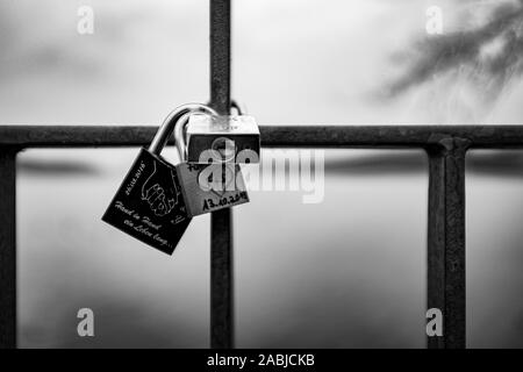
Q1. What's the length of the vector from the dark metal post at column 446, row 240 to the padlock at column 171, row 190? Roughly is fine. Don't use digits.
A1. fifteen centimetres

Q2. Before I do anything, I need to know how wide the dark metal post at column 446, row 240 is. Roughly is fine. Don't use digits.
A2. two centimetres

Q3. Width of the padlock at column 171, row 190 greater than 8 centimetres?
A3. no

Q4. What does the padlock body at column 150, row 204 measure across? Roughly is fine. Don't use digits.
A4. four centimetres

